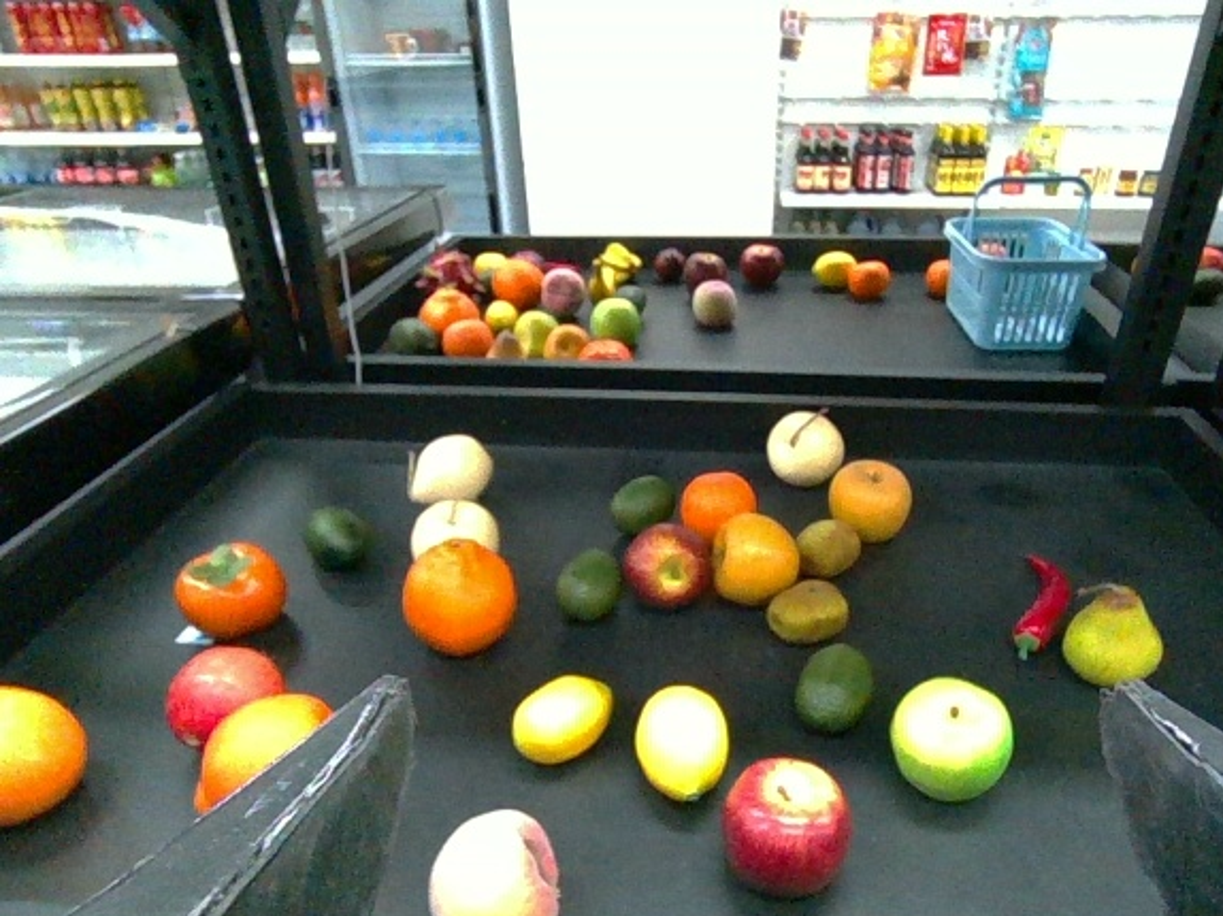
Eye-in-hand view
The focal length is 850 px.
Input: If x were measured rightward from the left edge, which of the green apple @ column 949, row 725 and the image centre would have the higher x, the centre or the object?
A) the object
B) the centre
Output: A
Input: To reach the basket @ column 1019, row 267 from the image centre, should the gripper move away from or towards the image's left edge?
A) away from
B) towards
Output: A
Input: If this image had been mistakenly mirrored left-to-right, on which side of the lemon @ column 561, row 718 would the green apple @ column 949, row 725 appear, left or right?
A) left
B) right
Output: A
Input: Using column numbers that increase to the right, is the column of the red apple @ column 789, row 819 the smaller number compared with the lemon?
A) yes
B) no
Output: B
